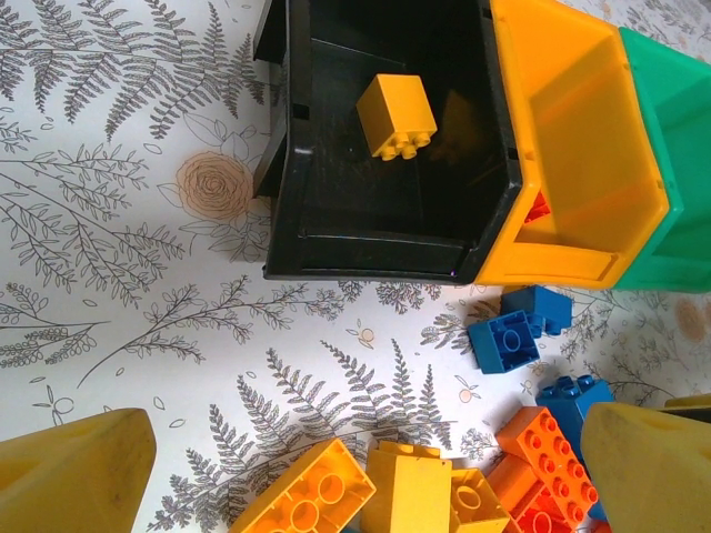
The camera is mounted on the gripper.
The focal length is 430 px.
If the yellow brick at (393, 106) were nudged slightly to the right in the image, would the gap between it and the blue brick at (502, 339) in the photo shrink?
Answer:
Yes
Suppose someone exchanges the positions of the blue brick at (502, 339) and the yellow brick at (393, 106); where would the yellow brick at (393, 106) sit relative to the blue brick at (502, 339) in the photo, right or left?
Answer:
Right
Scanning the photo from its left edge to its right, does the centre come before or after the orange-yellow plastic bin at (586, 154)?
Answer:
Before
